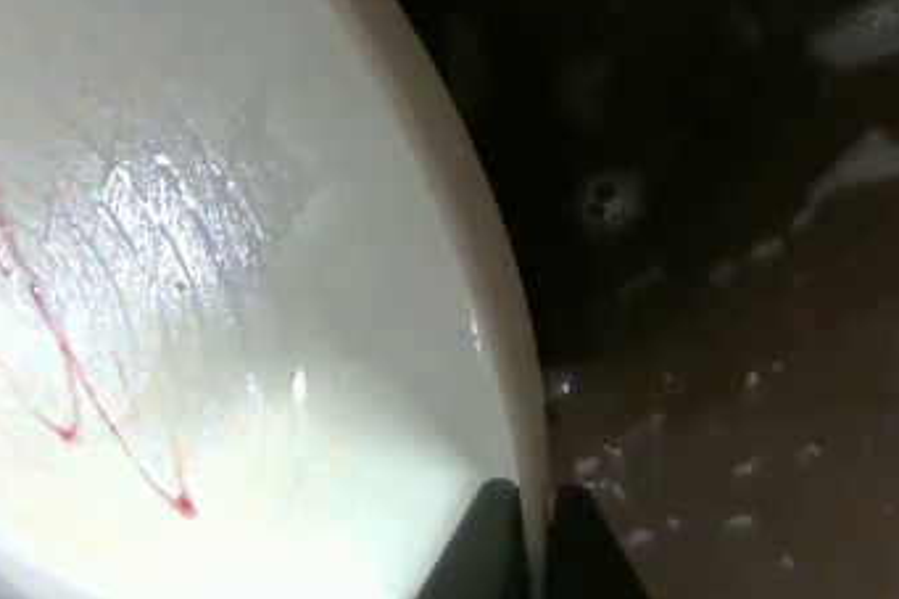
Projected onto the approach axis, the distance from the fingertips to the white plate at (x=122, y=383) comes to 0.034 meters.
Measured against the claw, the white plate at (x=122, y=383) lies left.
